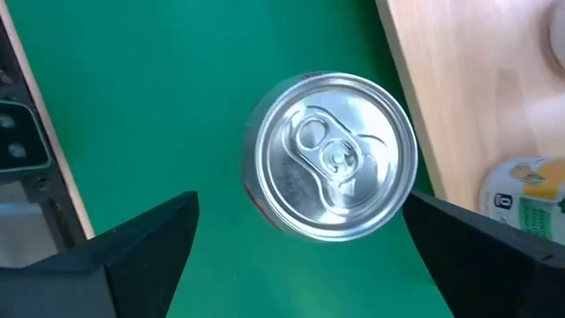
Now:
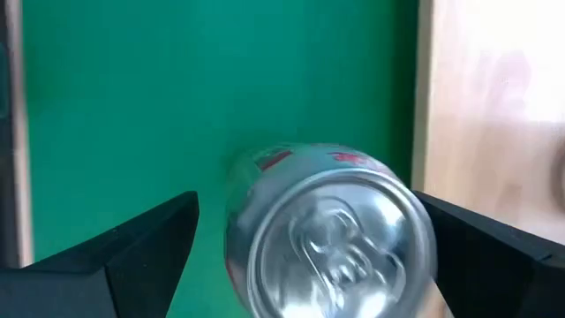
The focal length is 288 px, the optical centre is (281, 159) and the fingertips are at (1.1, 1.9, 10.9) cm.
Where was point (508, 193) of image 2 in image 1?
[503, 80]
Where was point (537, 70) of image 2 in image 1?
out of view
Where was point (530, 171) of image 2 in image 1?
[519, 50]
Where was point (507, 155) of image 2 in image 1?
[488, 40]
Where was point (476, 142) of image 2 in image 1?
[450, 29]
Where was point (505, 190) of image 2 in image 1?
[499, 77]
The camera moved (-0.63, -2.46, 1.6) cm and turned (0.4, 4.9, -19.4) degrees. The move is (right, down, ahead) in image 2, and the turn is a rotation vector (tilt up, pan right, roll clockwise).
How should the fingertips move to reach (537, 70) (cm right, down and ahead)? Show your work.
In image 1: out of view, so can't triangulate
Depth by eye ~ 17.2 cm
Right of the camera ~ 15.5 cm
Down from the camera ~ -5.4 cm
Offset = (right, down, depth) - fingertips = (15.5, -5.4, 17.2) - (1.1, 1.9, 10.9) = (14.4, -7.3, 6.3) cm
Between the fingers? no
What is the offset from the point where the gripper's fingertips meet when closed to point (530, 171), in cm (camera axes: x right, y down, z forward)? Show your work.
In image 1: (519, 50)
Lens distortion: small
Corrected for the turn = (519, 50) rotated by (-0.4, -4.9, 19.4) degrees = (500, 135)
Shift in y = 135 - 171 = -36 px
Pixels from centre = 135 - 159 = -24 px
Depth = (focal length * move down - pixels from centre * move ahead) / shift = (288 * (-2.46) - (-24) * 1.6) / (-36) = (-708.48 - (-38.4)) / (-36) = -670.08 / (-36) = 18.6 cm
Right of the camera ~ 16.3 cm
Down from the camera ~ 0.8 cm
Offset = (right, down, depth) - fingertips = (16.3, 0.8, 18.6) - (1.1, 1.9, 10.9) = (15.2, -1.1, 7.7) cm
Between the fingers? no
